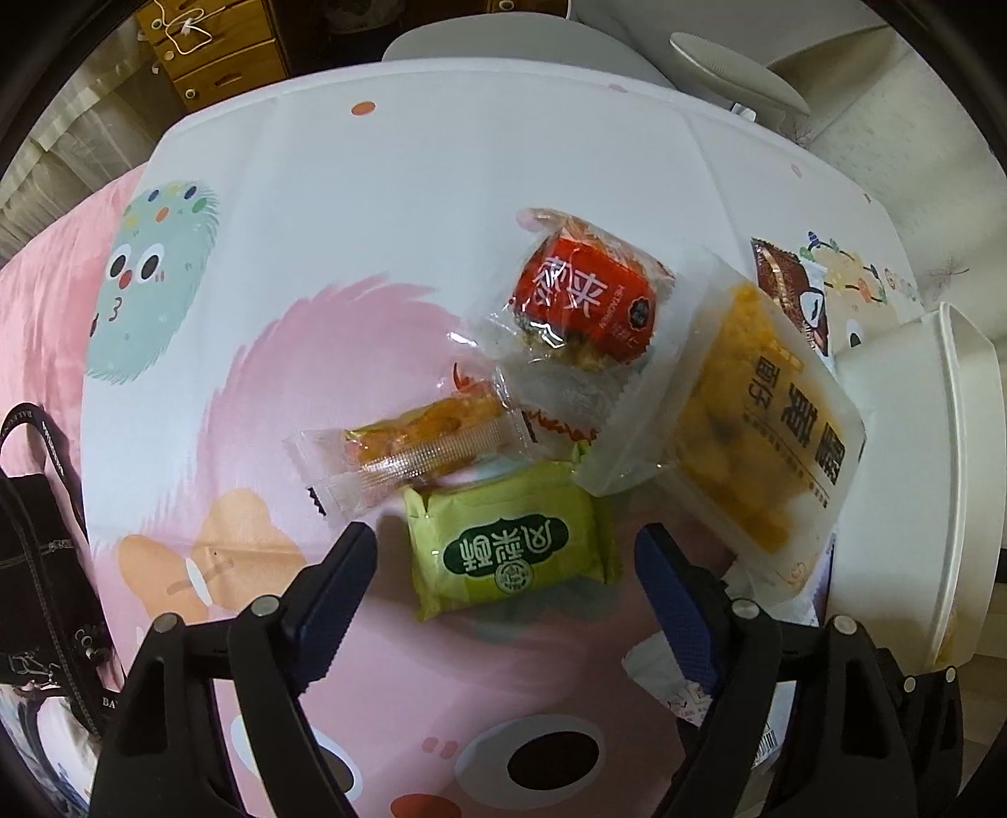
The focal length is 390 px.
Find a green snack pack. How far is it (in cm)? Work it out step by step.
Pixel: (526, 529)
Opposite edges: (413, 554), (608, 516)
Span in the image = sqrt((608 - 413)^2 + (554 - 516)^2) = 199 px
Physical span: about 6.3 cm
Distance from the camera = focal length * physical span / span in the image = 390 * 6.3 / 199 = 12.3 cm
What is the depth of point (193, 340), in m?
0.12
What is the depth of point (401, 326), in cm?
13.3
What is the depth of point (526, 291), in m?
0.12
